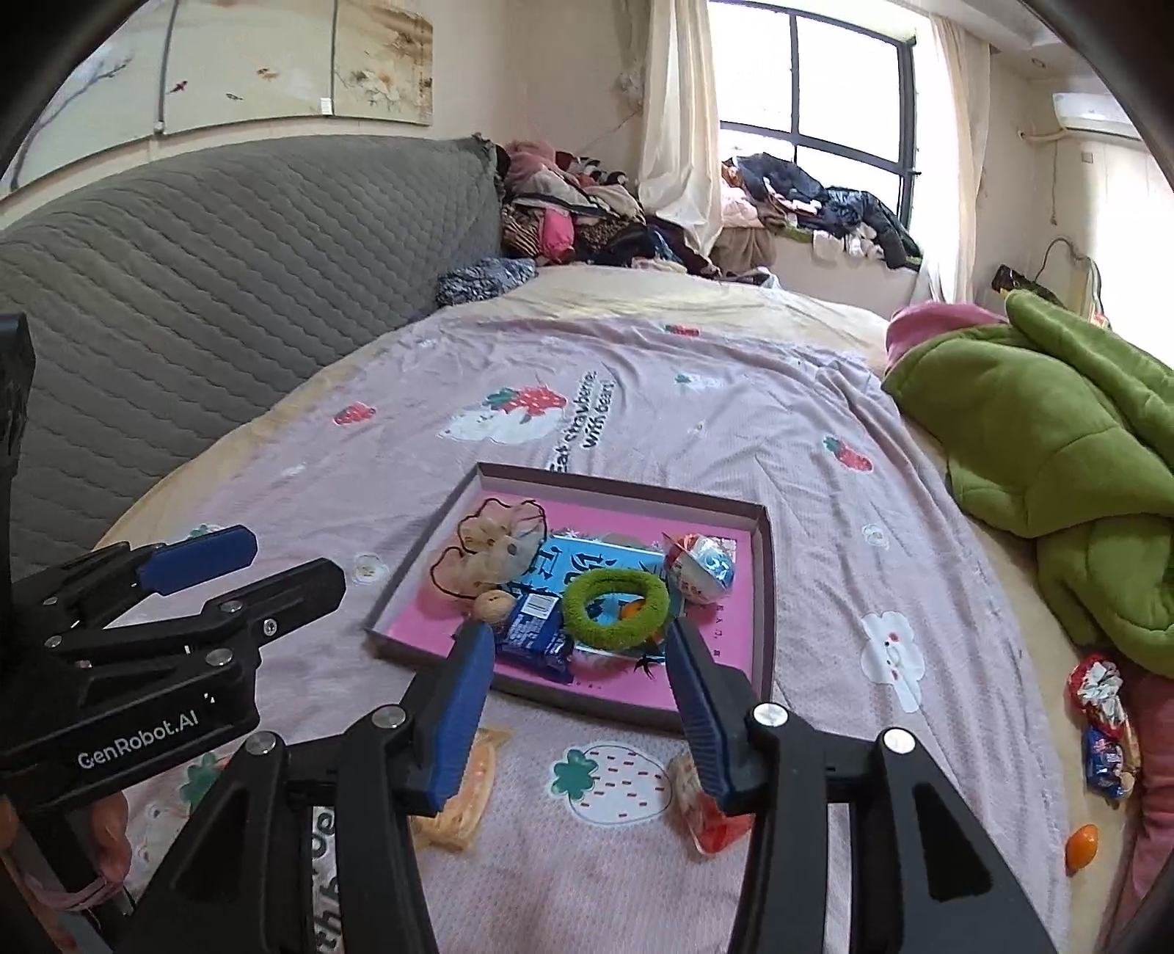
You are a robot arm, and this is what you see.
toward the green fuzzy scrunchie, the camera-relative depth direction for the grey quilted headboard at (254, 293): closer
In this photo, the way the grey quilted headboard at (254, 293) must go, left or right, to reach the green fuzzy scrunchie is right.
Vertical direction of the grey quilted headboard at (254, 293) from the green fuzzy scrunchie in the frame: up
